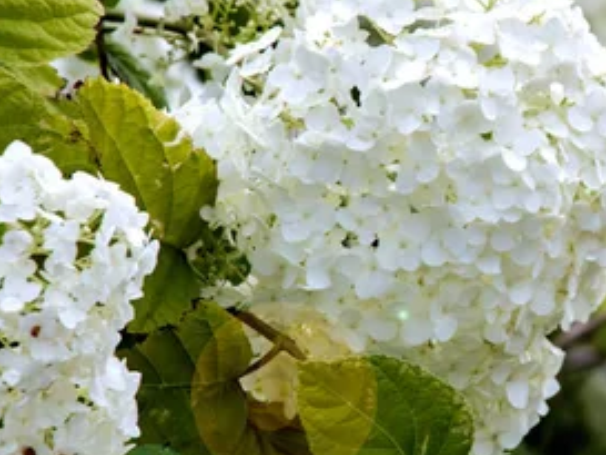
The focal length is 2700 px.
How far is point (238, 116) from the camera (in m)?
0.94
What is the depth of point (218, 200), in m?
0.94
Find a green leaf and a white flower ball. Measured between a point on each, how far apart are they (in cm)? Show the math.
Green leaf: at (382, 425), depth: about 93.4 cm
White flower ball: at (433, 172), depth: about 92.8 cm
Gap in the image plane: about 8.9 cm
Depth gap = 93.4 - 92.8 = 0.6 cm
Straight-line distance = sqrt(gap in the image plane^2 + depth gap^2) = sqrt(8.9^2 + 0.6^2) = 8.9 cm
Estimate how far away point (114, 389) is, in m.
0.86
